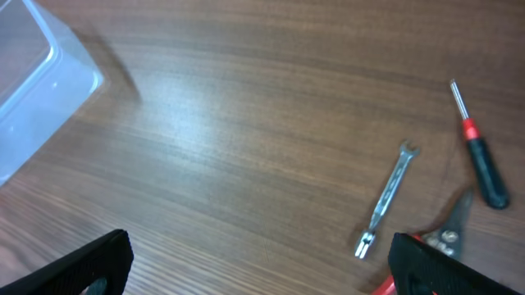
> Closer to the jaws, the silver wrench or is it the screwdriver?
the silver wrench
